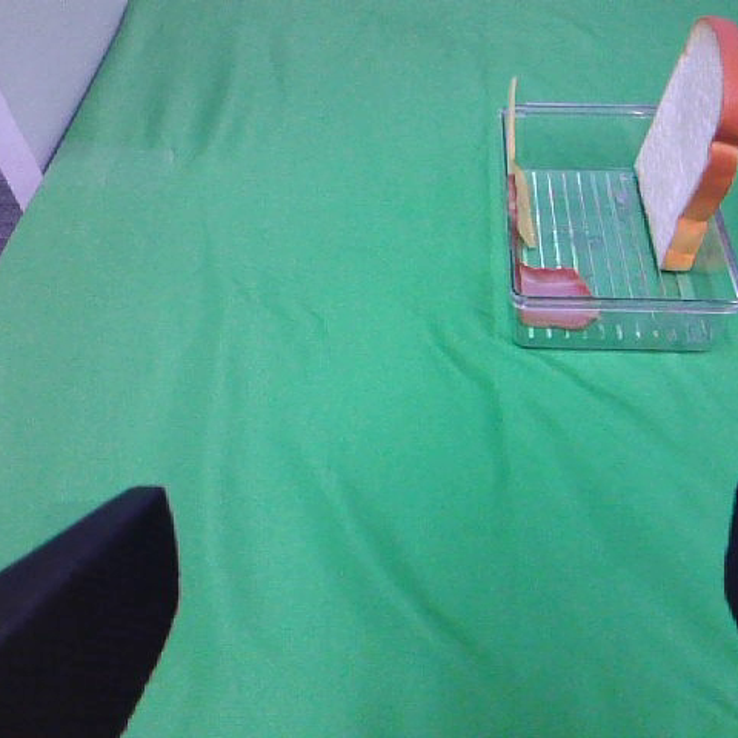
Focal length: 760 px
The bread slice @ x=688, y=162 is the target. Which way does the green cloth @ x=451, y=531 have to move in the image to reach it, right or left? right
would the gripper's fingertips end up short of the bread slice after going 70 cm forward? no
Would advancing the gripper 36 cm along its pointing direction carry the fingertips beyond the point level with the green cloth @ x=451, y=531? yes
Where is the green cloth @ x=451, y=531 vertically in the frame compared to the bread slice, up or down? down
